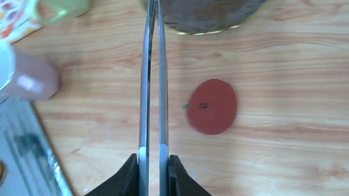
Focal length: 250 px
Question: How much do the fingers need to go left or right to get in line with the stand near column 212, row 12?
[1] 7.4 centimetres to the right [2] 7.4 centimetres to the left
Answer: [1] 7.4 centimetres to the right

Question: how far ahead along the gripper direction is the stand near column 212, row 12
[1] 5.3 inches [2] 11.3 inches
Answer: [2] 11.3 inches

